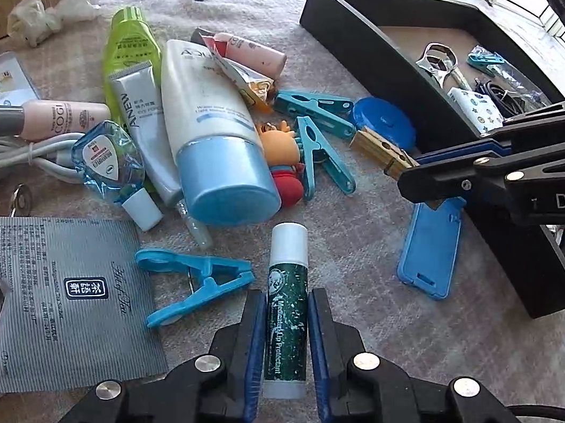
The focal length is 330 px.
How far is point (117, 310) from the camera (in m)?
0.113
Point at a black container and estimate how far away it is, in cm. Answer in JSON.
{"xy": [378, 76], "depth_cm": 22.7}
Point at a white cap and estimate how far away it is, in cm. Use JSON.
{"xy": [289, 244], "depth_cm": 12.7}
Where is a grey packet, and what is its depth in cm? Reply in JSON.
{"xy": [63, 294], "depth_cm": 9.8}
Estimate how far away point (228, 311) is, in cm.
14.1
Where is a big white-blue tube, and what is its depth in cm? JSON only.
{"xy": [213, 139], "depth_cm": 13.0}
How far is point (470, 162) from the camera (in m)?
0.130
